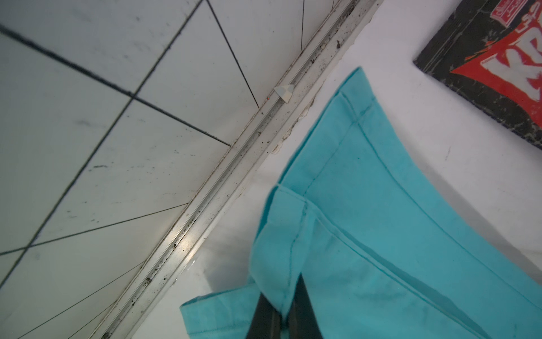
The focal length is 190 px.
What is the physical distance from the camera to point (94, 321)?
20.8 cm

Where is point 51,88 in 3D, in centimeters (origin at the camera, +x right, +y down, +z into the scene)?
(-7.9, -2.6, 6.7)

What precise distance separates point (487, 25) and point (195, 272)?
32.7 centimetres

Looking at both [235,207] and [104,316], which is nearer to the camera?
[235,207]

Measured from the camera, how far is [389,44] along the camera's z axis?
6.82 inches

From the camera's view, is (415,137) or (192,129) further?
(415,137)

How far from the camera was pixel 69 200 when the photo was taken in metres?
0.10

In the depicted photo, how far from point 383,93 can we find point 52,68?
0.672ft

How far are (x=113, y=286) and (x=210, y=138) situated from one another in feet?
0.57

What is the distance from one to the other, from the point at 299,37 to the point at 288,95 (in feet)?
0.18

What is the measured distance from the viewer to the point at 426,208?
0.16 metres

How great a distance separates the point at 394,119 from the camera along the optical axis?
169mm

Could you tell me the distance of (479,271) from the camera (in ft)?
0.50

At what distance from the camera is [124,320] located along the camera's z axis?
0.22m

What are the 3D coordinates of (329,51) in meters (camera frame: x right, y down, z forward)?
(0.059, -0.125, 0.217)

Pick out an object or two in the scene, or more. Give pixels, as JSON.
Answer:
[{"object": "hem", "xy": [278, 249]}]

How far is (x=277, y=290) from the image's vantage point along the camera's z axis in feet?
0.25
